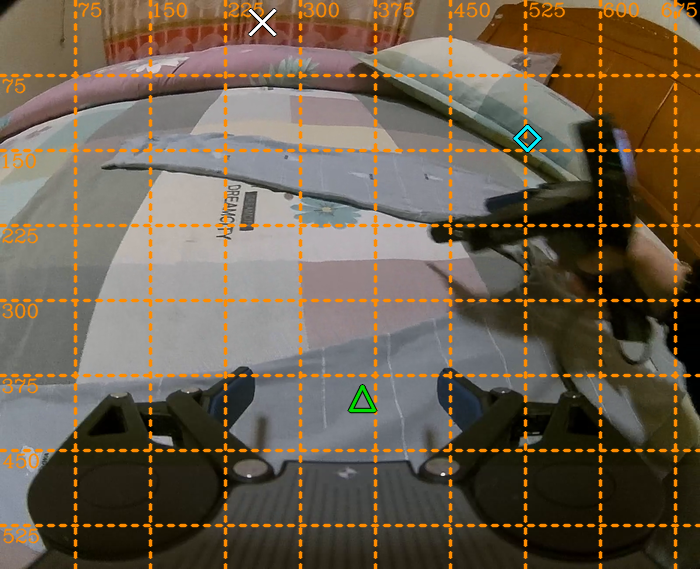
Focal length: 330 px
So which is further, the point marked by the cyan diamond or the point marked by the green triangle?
The point marked by the cyan diamond
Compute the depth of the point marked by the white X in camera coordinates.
1583 millimeters
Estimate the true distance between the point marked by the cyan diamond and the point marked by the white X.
2081 millimeters
